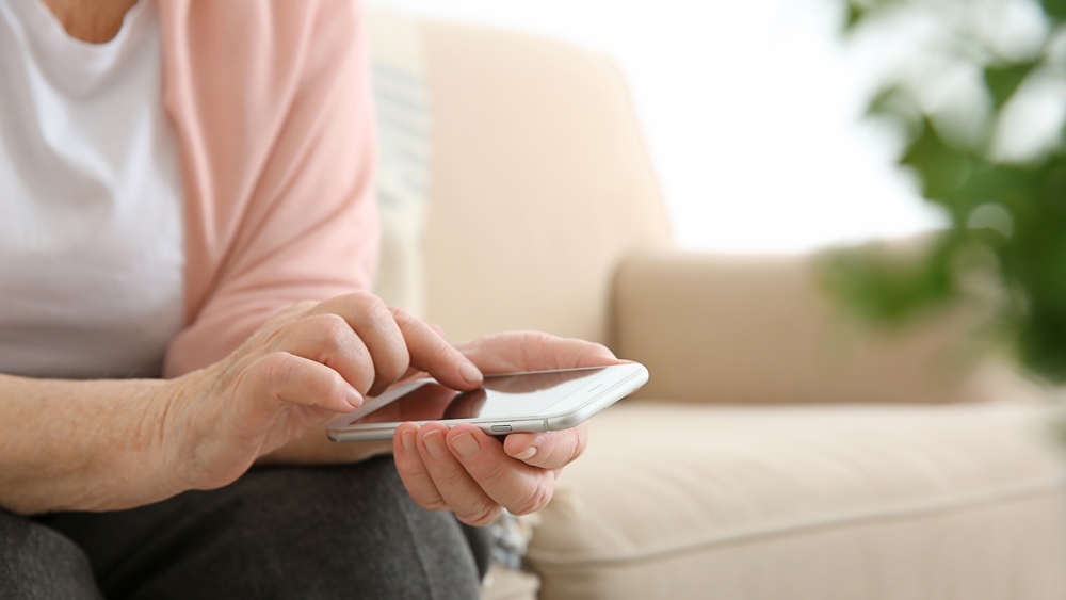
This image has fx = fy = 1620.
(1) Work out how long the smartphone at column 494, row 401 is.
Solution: My estimate is 125 millimetres.
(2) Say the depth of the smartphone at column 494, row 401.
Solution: 630 millimetres from the camera.
